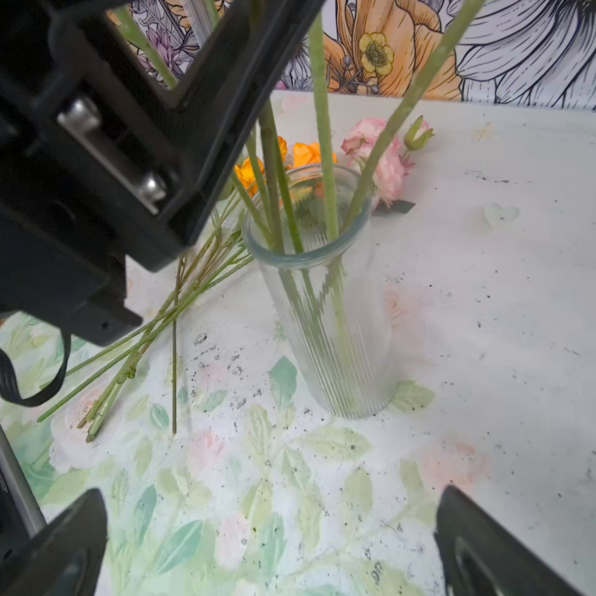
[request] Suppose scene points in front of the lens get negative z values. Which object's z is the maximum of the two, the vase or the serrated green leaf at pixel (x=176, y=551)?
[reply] The vase.
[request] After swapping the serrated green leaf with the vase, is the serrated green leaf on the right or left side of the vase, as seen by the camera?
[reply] Right.
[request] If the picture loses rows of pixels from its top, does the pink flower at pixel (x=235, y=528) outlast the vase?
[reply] Yes.
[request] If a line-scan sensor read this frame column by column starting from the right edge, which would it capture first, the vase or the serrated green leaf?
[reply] The vase.
